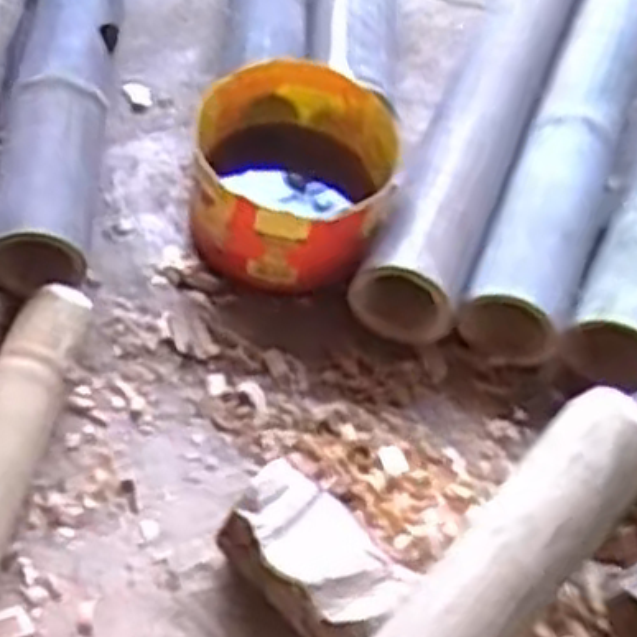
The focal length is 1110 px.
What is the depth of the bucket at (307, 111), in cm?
84.4
